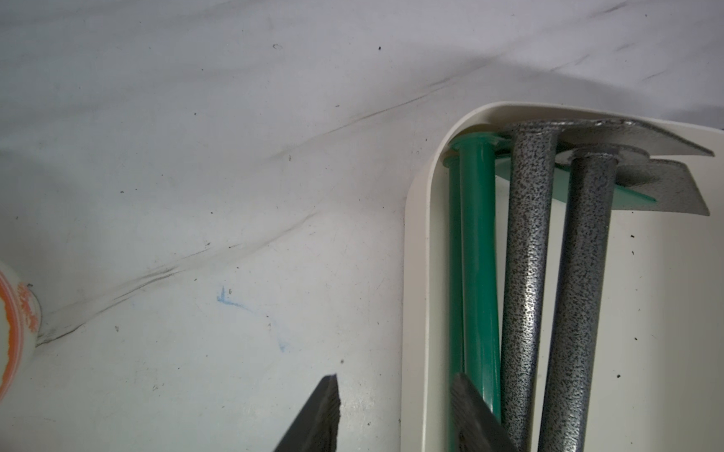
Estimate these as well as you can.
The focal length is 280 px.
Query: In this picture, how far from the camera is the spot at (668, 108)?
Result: In this image, the depth of the spot at (668, 108) is roughly 25.2cm.
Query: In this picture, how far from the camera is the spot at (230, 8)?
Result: In this image, the depth of the spot at (230, 8) is roughly 21.0cm.
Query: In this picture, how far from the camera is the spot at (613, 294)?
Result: In this image, the depth of the spot at (613, 294) is roughly 23.9cm.
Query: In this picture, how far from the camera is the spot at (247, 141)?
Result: In this image, the depth of the spot at (247, 141) is roughly 21.0cm.
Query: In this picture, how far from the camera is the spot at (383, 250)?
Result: In this image, the depth of the spot at (383, 250) is roughly 21.9cm.
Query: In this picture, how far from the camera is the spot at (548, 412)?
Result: In this image, the depth of the spot at (548, 412) is roughly 15.4cm.
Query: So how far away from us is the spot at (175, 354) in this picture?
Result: Along the camera's viewing axis, the spot at (175, 354) is 20.3cm out.
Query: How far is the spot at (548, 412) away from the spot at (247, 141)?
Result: In the real scene, the spot at (548, 412) and the spot at (247, 141) are separated by 25.3cm, point to point.
